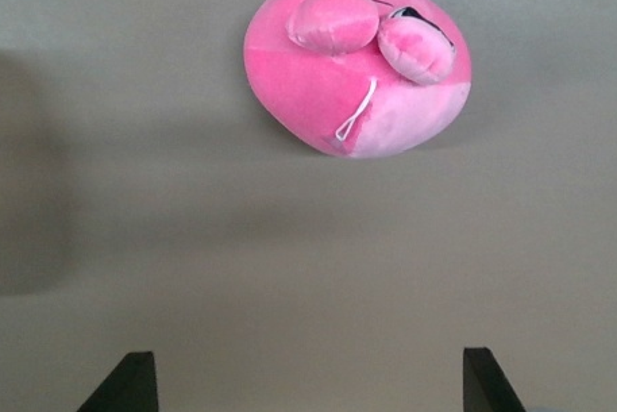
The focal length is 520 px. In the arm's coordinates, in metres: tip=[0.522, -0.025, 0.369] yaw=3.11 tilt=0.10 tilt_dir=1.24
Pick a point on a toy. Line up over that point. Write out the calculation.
Toy: pixel (355, 65)
Going straight down, the gripper lands at: (340, 151)
Offset right in the image: about 0.015 m
Offset up in the image: about 0.087 m
Image right, in the arm's axes = (cos(yaw), sin(yaw)) = (cos(3.11), sin(3.11)) = (-1.000, 0.032)
Image up, in the arm's axes = (-sin(yaw), cos(yaw)) = (-0.032, -1.000)
Move = offset right * image right + offset up * image up = 0.015 * (-1.000, 0.032) + 0.087 * (-0.032, -1.000) = (-0.018, -0.087) m
Target = tip + move = (0.522, -0.025) + (-0.018, -0.087) = (0.504, -0.112) m
Length of the move = sqrt((-0.018)^2 + (-0.087)^2) = 0.089 m
Already lined up (within 0.02 m)? 0.089 >= 0.02, so no
